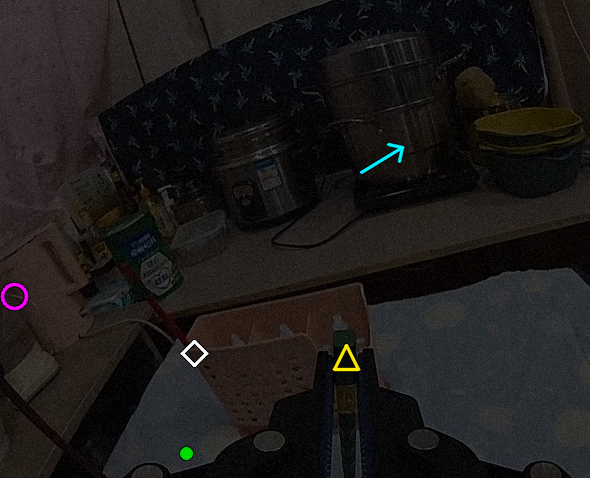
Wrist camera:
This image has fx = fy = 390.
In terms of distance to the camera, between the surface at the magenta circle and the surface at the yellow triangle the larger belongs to the surface at the magenta circle.
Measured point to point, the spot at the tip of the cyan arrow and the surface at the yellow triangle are 739 mm apart.
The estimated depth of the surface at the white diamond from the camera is 377 mm.
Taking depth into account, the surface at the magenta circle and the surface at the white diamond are 565 mm apart.
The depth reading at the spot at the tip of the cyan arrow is 786 mm.
